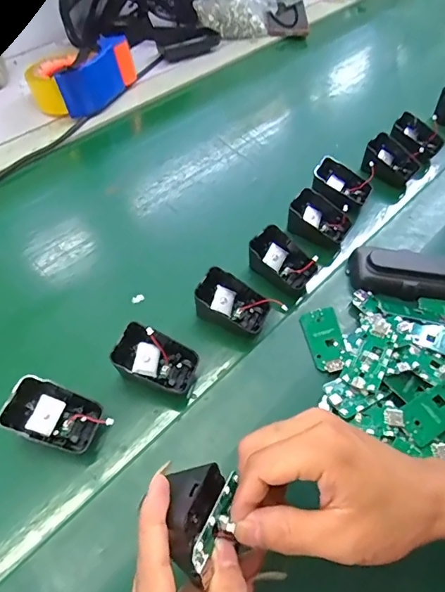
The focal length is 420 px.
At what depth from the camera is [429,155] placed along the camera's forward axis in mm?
566

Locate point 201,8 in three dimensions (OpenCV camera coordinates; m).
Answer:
(-0.039, -0.540, 0.795)

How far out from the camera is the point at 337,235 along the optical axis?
1.568 ft

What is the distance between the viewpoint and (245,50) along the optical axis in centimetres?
80.2

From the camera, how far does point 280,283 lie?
42.9cm

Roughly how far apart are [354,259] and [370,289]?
0.116 feet

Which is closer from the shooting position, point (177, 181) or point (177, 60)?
point (177, 181)

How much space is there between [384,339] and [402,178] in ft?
0.85

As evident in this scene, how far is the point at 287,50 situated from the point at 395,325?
2.326 feet

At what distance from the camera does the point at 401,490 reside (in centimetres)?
22.8

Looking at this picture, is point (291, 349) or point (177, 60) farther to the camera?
point (177, 60)

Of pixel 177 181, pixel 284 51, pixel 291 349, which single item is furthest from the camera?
pixel 284 51

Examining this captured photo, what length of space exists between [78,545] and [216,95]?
820mm

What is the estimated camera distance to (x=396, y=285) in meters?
0.42

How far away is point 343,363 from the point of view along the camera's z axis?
0.37 meters

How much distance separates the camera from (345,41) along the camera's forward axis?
1034 millimetres

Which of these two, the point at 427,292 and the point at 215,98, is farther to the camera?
the point at 215,98

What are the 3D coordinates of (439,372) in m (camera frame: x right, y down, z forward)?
(0.183, 0.065, 0.359)

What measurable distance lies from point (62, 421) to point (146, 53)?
647 mm

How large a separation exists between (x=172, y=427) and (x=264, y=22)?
2.467ft

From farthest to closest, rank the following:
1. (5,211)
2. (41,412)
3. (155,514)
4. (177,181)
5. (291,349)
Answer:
1. (5,211)
2. (177,181)
3. (291,349)
4. (41,412)
5. (155,514)

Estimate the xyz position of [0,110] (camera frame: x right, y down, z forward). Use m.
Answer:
(-0.342, -0.287, 0.653)

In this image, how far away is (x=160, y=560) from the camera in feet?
0.67
